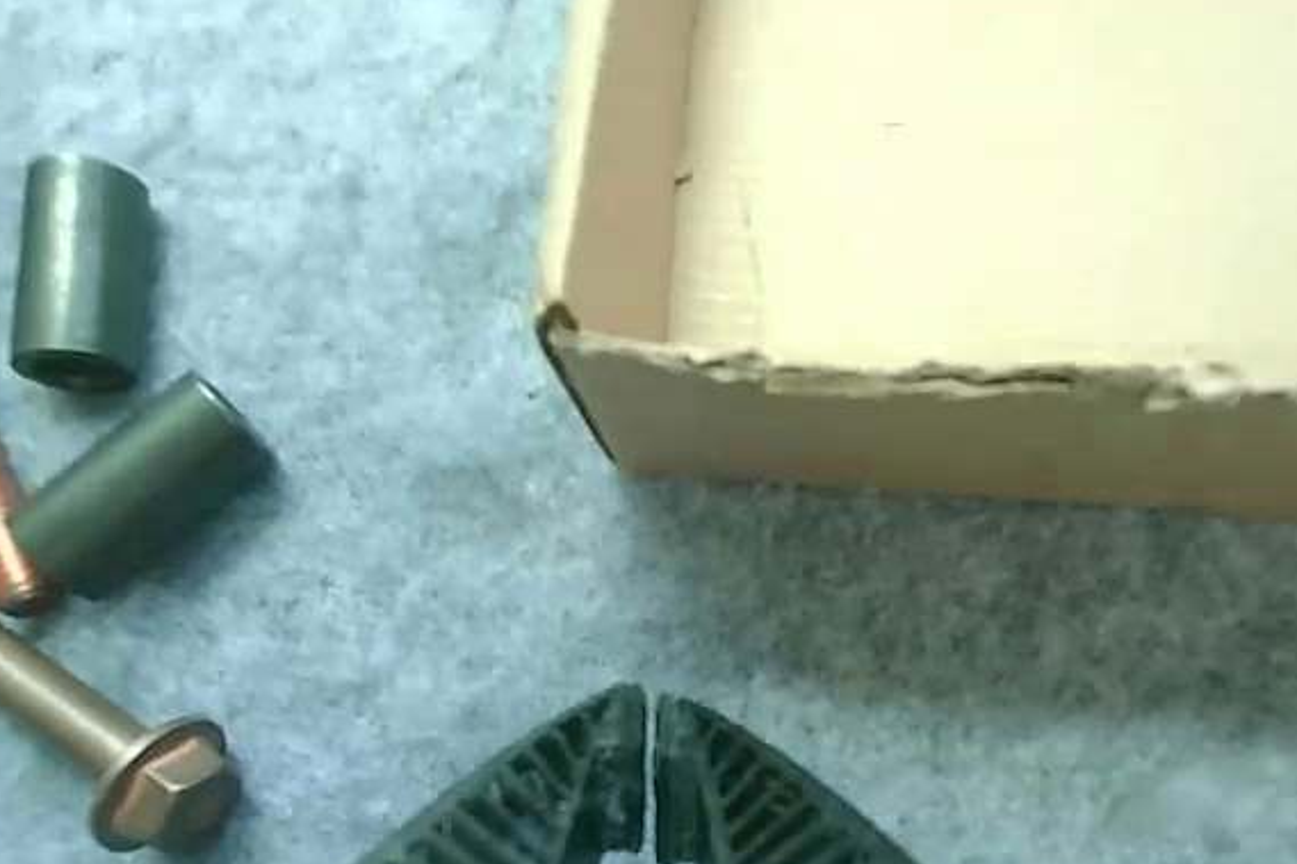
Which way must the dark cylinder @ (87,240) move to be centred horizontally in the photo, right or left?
right
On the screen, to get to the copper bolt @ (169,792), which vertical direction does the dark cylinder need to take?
down
